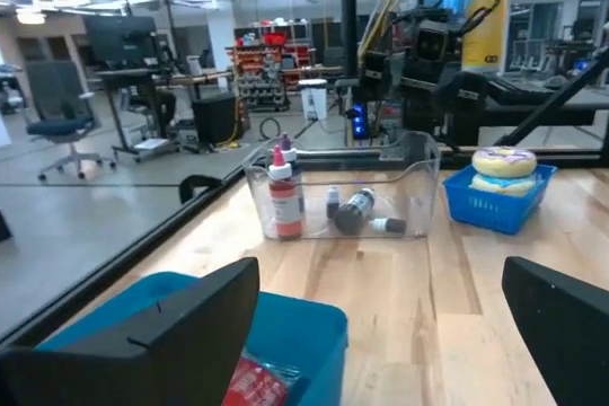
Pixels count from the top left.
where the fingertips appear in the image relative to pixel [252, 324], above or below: above
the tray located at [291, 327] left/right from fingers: 5.5 cm to the left
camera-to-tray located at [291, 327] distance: 27.2 cm
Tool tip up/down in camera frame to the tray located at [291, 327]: down
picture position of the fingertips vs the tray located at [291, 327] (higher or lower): higher
